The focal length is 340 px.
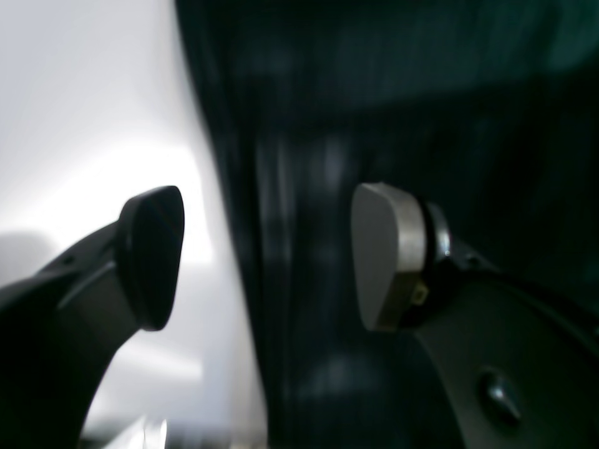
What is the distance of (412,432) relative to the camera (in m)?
0.18

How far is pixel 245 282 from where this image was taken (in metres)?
0.22

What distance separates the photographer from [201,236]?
226 mm

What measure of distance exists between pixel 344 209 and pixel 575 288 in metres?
0.12

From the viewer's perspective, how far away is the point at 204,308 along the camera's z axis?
8.91 inches

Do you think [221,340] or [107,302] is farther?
[221,340]

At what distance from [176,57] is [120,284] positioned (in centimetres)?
21.3

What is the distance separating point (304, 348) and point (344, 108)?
0.477 feet

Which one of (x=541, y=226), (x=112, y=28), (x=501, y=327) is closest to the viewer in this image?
(x=501, y=327)

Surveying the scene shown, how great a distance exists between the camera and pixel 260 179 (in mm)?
215

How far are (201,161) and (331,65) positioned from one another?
0.10 meters

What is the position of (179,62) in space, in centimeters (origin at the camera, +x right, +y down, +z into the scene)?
(-8.6, -11.5, 23.7)

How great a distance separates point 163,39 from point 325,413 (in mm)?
275

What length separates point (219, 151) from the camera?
0.22 metres

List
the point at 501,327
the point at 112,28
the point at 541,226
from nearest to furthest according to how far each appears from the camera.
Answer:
the point at 501,327, the point at 541,226, the point at 112,28

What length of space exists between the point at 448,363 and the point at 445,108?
0.15 metres

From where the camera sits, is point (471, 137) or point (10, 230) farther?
point (10, 230)

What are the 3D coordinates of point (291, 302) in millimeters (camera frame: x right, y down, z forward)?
(-6, 48, 208)

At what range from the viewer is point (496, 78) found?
7.20 inches

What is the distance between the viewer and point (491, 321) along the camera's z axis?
0.222ft

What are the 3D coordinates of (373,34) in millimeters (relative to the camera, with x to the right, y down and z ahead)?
(42, -110, 199)

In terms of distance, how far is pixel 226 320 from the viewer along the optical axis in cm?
22.2

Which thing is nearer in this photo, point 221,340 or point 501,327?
point 501,327
